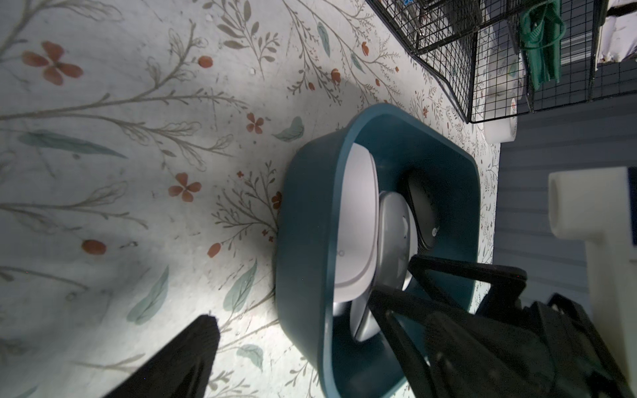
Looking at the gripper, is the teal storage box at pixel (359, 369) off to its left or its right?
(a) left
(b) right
b

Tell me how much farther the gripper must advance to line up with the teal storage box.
2.2 cm

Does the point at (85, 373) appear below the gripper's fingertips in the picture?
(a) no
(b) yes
b

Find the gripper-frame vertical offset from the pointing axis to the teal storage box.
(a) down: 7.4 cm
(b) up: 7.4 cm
a

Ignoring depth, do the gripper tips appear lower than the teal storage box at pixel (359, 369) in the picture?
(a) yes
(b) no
b

